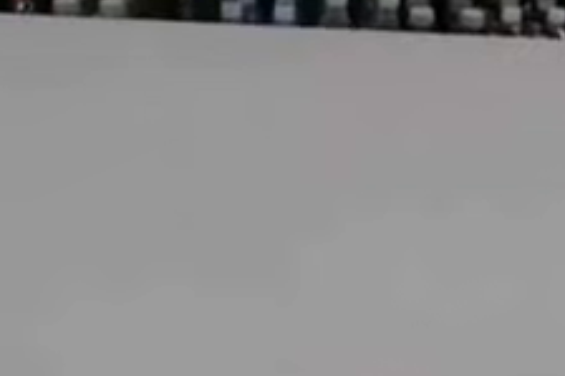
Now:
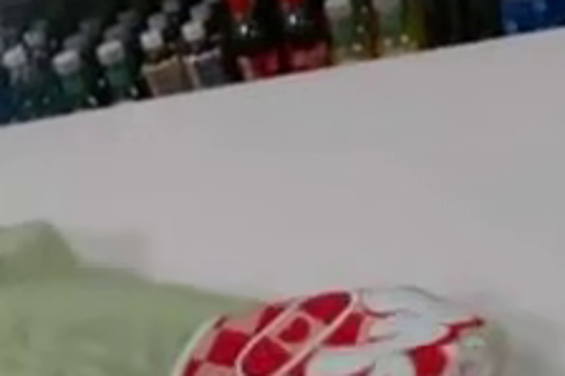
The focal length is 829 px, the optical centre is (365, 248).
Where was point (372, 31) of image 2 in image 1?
hidden
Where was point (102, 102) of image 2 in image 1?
out of view
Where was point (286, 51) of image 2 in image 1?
hidden
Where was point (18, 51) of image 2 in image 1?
out of view
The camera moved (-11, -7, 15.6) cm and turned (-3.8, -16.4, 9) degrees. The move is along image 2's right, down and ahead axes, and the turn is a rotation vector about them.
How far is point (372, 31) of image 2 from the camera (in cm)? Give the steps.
Same point in image 1: hidden, so can't triangulate
Depth ≈ 121.5 cm
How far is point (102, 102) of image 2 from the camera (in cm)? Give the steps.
Same point in image 1: out of view, so can't triangulate
Depth ≈ 129.4 cm
